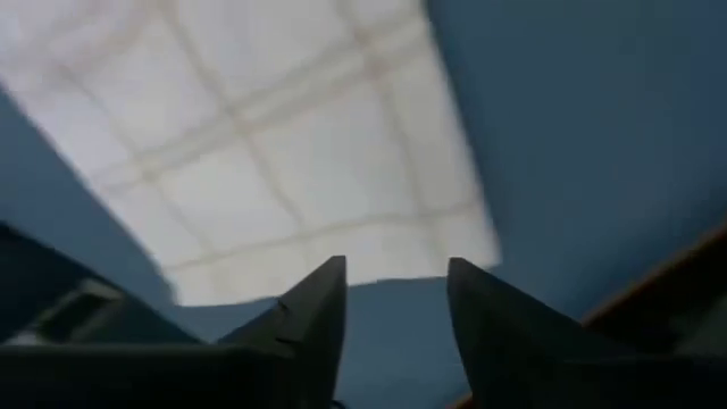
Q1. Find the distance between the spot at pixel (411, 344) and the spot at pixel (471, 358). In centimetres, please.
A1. Best guess: 17.2 cm.

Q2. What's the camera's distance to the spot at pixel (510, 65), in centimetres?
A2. Around 14.1 cm.

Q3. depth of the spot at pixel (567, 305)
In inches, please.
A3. Approximately 7.7 in.

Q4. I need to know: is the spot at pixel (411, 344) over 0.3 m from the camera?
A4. no

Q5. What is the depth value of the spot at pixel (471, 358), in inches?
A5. Depth: 3.5 in.

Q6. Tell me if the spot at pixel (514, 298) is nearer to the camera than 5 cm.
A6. no

